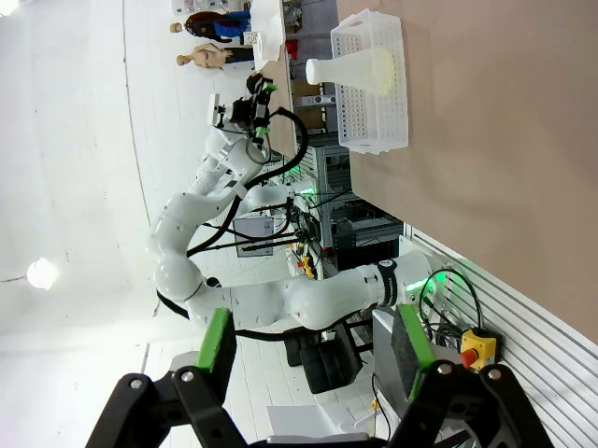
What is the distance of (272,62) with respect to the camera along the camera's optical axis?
1798mm

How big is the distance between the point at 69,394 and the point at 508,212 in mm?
3684

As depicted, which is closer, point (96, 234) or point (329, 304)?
point (329, 304)

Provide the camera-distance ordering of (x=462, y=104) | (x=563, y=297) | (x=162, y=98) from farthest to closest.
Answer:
(x=162, y=98), (x=462, y=104), (x=563, y=297)

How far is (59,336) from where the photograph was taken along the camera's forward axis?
326.7 centimetres

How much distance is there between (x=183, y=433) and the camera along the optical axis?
211.7 centimetres

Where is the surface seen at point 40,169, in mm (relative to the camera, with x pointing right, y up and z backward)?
(-3546, 816, -3587)

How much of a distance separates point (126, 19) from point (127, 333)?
4108 millimetres

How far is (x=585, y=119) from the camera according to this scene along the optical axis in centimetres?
26.0

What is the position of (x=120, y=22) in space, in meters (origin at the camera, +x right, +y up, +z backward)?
(-2.474, 2.819, -3.536)

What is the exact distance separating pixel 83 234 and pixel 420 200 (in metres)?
4.671

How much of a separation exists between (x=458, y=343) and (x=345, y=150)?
1.324 metres

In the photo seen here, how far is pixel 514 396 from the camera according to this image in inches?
3.35

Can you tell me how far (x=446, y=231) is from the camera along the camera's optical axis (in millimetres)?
572

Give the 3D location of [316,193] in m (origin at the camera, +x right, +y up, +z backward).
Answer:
(0.082, 0.196, -1.854)

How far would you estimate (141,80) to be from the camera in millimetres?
3860

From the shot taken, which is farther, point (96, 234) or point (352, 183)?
point (96, 234)

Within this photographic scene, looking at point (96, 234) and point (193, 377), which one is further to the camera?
point (96, 234)

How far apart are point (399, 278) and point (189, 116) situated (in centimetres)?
414.4

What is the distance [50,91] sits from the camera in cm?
340.6

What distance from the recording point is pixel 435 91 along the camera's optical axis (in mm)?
520

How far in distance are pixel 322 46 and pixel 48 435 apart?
4670 millimetres

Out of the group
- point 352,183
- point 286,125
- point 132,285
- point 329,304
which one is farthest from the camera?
point 132,285
